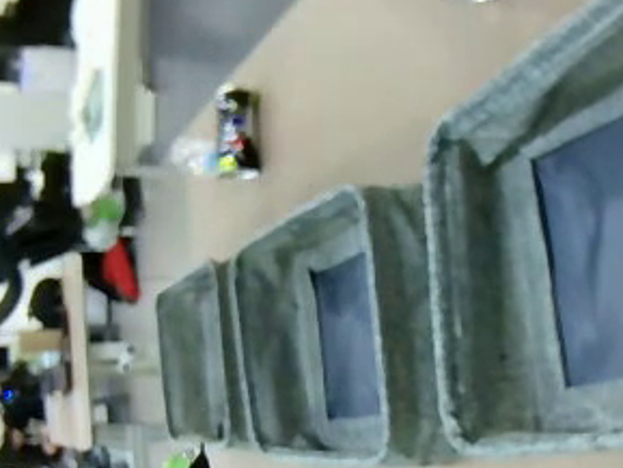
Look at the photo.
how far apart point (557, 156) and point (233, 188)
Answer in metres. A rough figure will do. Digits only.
0.65
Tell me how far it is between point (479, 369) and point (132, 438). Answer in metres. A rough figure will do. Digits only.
2.13
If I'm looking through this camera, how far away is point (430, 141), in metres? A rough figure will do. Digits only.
0.52
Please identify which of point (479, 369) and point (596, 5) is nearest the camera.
point (596, 5)
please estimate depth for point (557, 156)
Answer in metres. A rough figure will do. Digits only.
0.50
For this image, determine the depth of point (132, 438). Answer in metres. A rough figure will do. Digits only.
2.44
